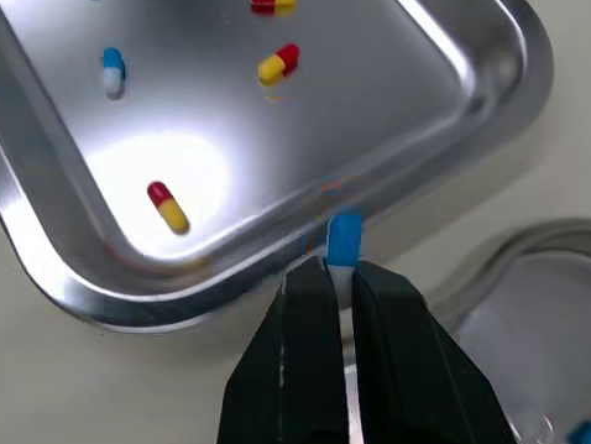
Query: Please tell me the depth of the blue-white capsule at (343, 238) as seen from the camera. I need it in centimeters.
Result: 10.3
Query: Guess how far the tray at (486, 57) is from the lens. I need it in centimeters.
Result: 19.7
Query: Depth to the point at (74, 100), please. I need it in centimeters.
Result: 19.5
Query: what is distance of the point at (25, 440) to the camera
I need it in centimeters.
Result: 15.5
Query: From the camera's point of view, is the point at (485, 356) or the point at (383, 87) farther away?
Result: point at (383, 87)
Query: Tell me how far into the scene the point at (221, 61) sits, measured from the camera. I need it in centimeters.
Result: 20.5
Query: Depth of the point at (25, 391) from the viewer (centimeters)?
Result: 15.9
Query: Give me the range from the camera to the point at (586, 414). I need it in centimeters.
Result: 16.6
